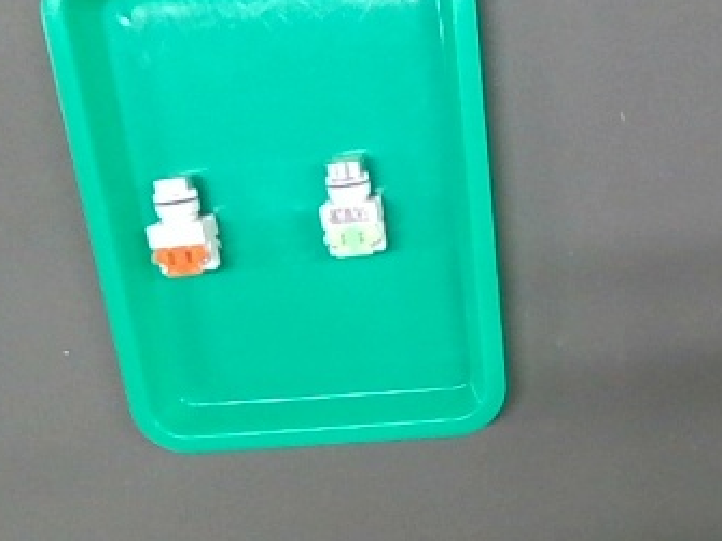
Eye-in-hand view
How far into the scene is point x=367, y=229, counting from the camera? [m] Just the number. 0.552
how far away is point x=626, y=449 from the camera in this shot
[m] Just the number. 0.592
What's the range from the camera to point x=134, y=345? [m] Just the number. 0.600
